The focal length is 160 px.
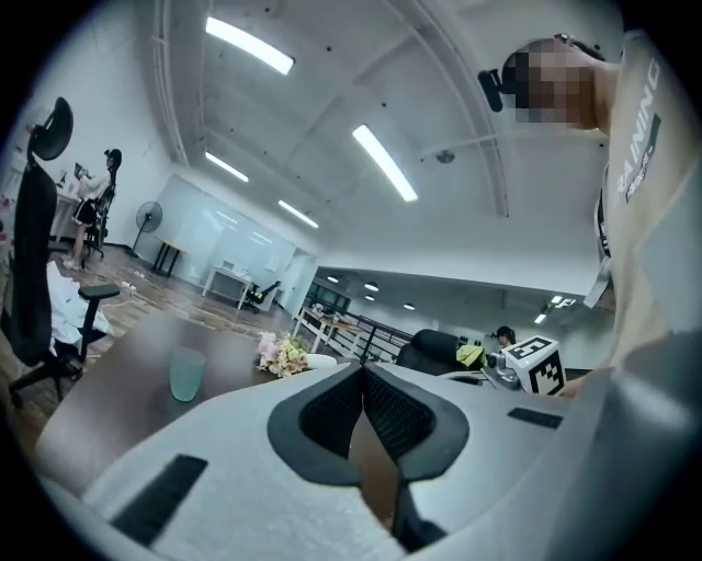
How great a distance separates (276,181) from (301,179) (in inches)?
30.93

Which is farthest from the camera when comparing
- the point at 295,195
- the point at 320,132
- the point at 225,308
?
the point at 295,195

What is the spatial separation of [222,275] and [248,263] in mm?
830

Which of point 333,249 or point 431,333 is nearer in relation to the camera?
point 431,333

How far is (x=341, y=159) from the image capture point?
2975 millimetres

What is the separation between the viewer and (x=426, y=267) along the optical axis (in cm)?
297.4

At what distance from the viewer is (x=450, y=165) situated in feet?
6.925

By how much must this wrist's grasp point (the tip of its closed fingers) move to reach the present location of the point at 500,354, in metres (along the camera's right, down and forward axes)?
(0.206, 0.056, 0.075)

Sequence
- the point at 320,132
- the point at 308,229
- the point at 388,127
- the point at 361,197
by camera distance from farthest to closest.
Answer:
the point at 308,229
the point at 361,197
the point at 320,132
the point at 388,127

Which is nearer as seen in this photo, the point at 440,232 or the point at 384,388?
the point at 384,388

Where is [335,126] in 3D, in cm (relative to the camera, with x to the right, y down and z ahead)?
(-36.0, -270.0, 227.2)

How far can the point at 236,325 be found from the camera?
101.76 inches

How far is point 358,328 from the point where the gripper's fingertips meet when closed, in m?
3.400

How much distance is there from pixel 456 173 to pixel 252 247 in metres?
5.282

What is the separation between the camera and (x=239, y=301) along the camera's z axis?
147.63 inches

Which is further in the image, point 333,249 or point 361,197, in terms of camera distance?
point 333,249

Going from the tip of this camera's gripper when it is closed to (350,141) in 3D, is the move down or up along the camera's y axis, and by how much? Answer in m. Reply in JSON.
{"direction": "up", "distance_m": 2.581}

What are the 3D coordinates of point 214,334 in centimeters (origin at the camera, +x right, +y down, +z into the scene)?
(-58.8, 22.8, 54.9)

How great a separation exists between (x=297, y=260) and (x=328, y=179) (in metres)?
3.028

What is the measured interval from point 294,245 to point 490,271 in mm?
5324

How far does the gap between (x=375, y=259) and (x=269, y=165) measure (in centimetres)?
372.8

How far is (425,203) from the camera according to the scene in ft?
10.276

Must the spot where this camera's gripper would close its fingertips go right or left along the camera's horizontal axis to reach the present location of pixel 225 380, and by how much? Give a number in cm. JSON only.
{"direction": "left", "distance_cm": 37.2}

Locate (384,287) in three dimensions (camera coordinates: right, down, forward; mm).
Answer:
(980, 255, 5565)

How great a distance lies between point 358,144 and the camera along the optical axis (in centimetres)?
249.2

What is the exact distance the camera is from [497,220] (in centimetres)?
221.8

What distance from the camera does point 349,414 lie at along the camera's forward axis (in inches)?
3.31
